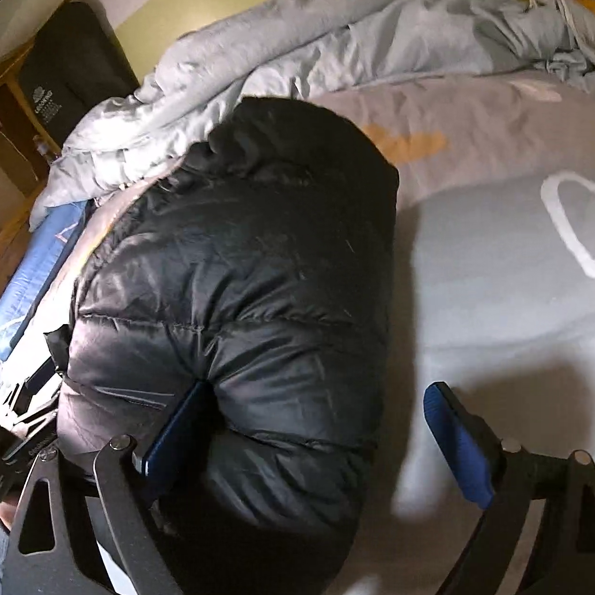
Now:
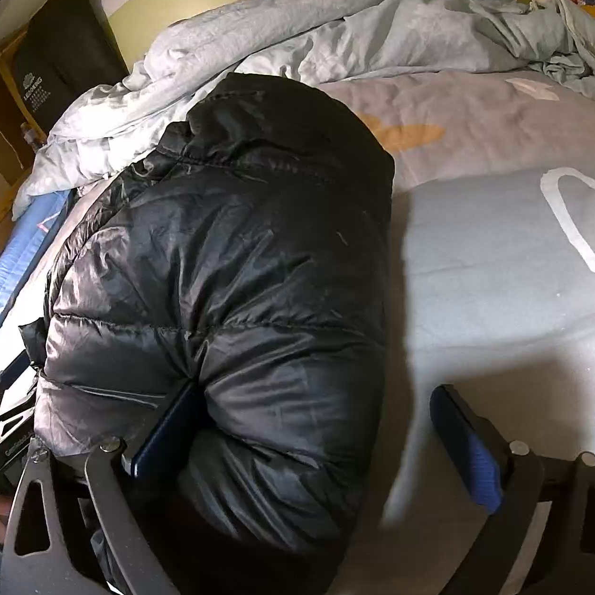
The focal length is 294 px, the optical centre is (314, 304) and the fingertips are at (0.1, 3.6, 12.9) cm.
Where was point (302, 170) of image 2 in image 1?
[312, 184]
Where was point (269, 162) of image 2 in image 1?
[283, 177]
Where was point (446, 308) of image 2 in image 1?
[449, 314]
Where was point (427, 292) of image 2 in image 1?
[432, 299]
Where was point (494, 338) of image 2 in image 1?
[493, 339]
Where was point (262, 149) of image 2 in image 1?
[276, 165]
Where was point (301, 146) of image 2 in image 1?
[310, 162]
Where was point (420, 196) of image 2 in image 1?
[427, 206]
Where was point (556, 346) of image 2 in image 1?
[552, 347]
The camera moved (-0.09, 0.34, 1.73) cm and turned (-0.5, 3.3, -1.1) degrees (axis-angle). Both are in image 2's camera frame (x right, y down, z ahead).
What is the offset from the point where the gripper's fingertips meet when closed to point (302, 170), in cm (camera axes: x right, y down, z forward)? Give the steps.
In image 1: (312, 184)
Lens distortion: too large to triangulate
Depth by eye ≈ 11.2 cm
Right of the camera ≈ -0.5 cm
Down from the camera ≈ -5.5 cm
Offset = (right, down, depth) - fingertips = (-0.5, -5.5, 11.2) - (0.1, 3.6, 12.9) = (-0.6, -9.1, -1.7) cm
Between the fingers? no
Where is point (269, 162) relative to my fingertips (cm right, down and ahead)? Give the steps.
In image 1: (283, 177)
Lens distortion: too large to triangulate
Depth by eye ≈ 11.0 cm
Right of the camera ≈ -1.9 cm
Down from the camera ≈ -5.8 cm
Offset = (right, down, depth) - fingertips = (-1.9, -5.8, 11.0) - (0.1, 3.6, 12.9) = (-2.0, -9.4, -1.9) cm
Between the fingers? no
